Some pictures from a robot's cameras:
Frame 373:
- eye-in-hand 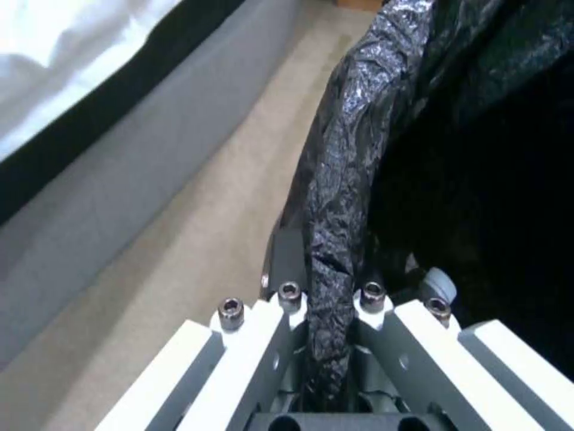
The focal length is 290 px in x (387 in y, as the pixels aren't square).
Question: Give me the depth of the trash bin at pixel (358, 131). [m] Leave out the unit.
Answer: 0.114

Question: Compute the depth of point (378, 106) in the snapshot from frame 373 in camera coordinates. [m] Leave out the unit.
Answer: 0.118

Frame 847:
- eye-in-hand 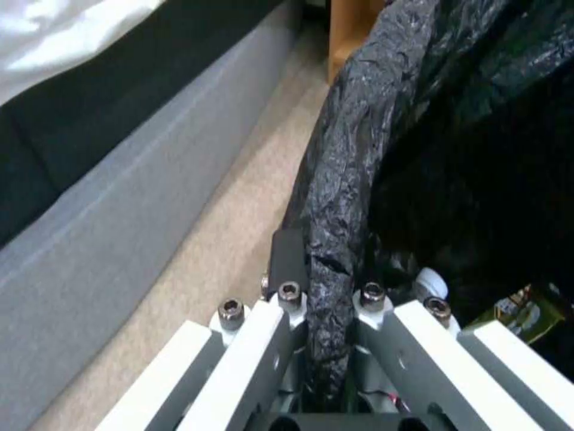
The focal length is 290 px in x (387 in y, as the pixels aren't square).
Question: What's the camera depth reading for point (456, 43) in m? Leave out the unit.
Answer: 0.137

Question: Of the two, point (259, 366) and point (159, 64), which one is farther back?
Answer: point (159, 64)

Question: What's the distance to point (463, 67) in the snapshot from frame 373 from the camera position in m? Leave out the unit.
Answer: 0.151

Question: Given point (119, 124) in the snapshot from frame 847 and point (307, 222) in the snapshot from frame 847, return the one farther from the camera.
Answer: point (119, 124) in the snapshot from frame 847

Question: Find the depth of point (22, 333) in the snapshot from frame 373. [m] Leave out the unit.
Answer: 0.443

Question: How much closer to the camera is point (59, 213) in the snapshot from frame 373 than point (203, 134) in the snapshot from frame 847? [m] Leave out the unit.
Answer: 0.130

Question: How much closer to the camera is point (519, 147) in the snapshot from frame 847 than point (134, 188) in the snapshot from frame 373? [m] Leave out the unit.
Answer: 0.361

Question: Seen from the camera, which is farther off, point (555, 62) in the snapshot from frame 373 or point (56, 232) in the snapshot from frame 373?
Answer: point (56, 232) in the snapshot from frame 373

